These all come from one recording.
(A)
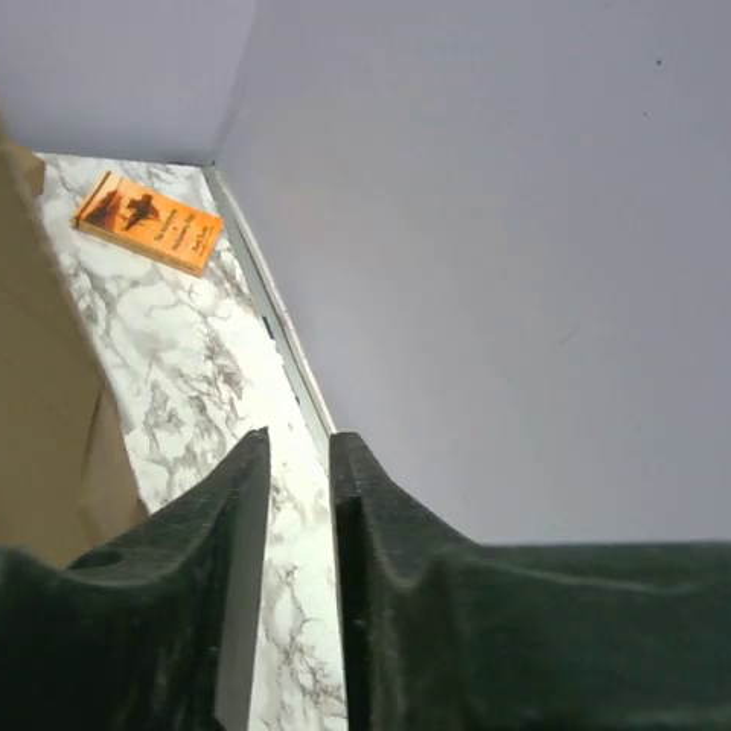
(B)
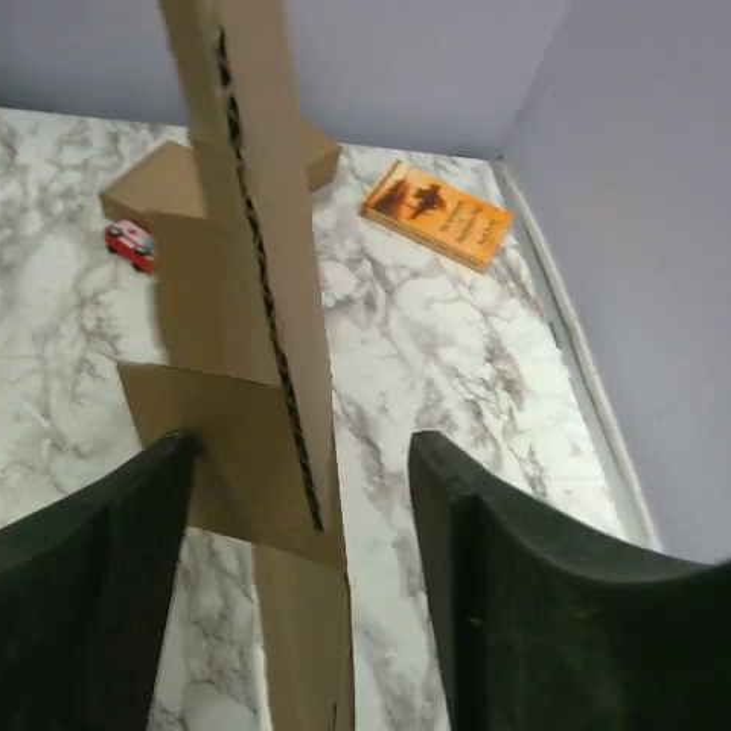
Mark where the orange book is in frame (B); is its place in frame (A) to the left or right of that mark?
left
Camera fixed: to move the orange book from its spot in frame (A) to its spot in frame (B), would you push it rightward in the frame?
yes
